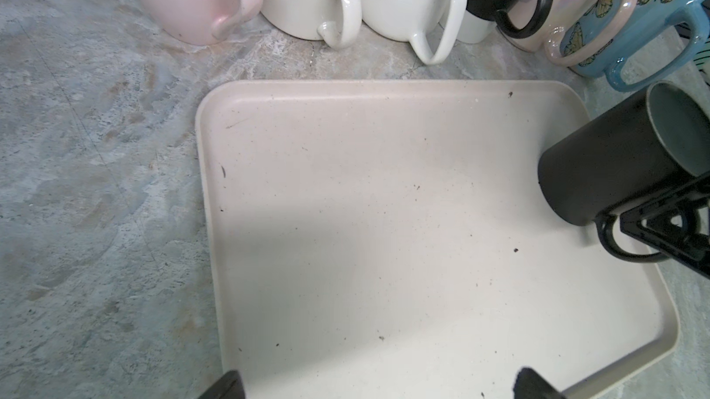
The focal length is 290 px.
Please work out how wide the black mug near column 614, row 162 is.
roughly 6.7 centimeters
Depth estimate for the beige tray near column 373, row 217, please.
roughly 22.2 centimeters
Measure the straight-line distance from the beige tray near column 373, row 217 to the black mug near column 614, row 162.
roughly 18.8 centimeters
